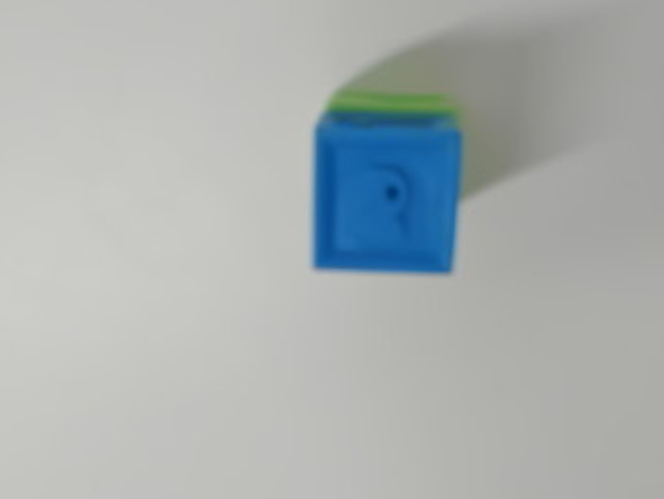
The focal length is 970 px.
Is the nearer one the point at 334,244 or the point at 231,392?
the point at 334,244

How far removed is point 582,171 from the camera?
458 mm

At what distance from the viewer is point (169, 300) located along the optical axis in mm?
484

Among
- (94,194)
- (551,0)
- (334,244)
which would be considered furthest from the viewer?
(94,194)

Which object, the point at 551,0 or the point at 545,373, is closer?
the point at 551,0

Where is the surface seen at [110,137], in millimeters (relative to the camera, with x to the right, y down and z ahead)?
(-104, -52, 467)

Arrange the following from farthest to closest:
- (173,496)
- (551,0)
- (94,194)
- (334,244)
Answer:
(173,496) > (94,194) > (551,0) > (334,244)

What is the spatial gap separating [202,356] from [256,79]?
139 mm

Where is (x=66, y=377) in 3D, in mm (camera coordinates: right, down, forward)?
(-134, 65, 496)

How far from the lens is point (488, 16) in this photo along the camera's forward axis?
1.461ft

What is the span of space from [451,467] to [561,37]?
219 millimetres

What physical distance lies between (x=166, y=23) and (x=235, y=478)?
22.9cm

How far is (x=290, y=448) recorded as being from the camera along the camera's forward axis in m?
0.499

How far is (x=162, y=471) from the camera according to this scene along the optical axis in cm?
50.5

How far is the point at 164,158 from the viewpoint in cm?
46.8

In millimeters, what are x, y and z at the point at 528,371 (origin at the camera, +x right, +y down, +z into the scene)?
(99, 61, 482)

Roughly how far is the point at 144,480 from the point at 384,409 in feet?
0.432

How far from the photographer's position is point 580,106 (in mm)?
452

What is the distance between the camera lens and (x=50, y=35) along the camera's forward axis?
1.504ft

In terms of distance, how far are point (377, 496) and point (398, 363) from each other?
2.93 inches

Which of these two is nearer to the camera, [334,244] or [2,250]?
[334,244]

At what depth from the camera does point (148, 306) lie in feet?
1.592

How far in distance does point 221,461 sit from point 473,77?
0.758 ft
